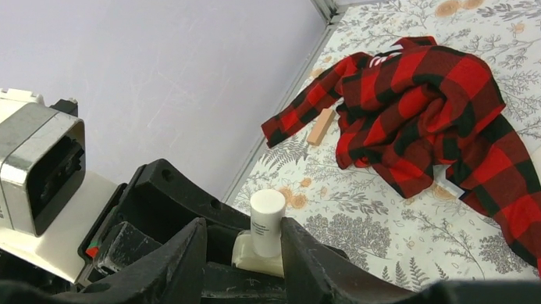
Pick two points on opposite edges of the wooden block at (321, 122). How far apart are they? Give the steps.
True size: about 7.8 cm
Edge pixels: (311, 143), (329, 109)
Size in the image = sqrt((329 - 311)^2 + (143 - 109)^2) = 38 px
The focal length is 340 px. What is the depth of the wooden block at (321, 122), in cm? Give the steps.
Depth = focal length * true size / size in the image = 340 * 7.8 / 38 = 69.8 cm
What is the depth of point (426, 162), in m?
0.433
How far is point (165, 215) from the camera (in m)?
0.185
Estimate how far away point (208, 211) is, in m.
0.186
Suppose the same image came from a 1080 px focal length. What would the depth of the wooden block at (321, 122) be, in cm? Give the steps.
Depth = focal length * true size / size in the image = 1080 * 7.8 / 38 = 221.7 cm
